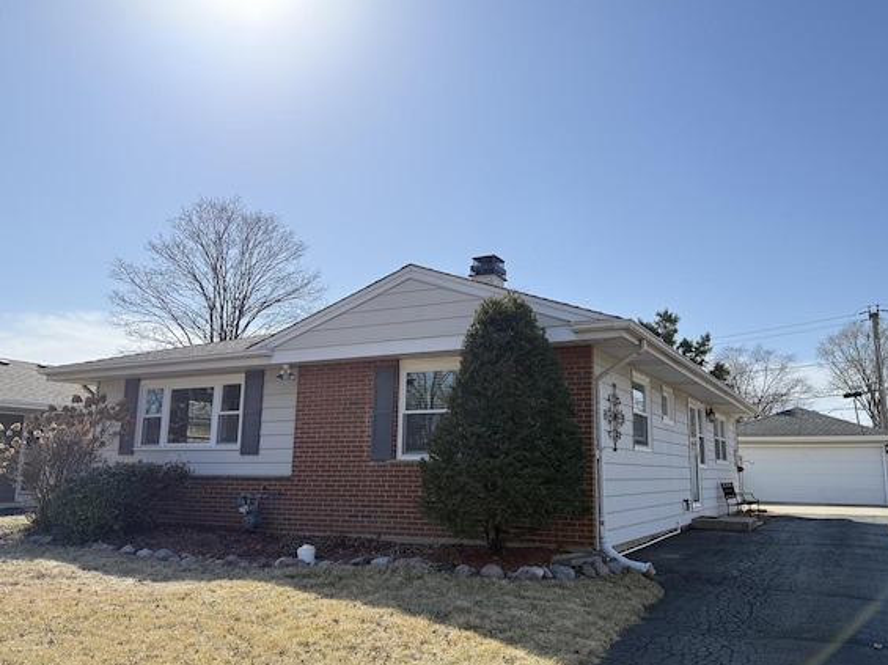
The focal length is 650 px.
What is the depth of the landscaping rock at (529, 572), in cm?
664.8
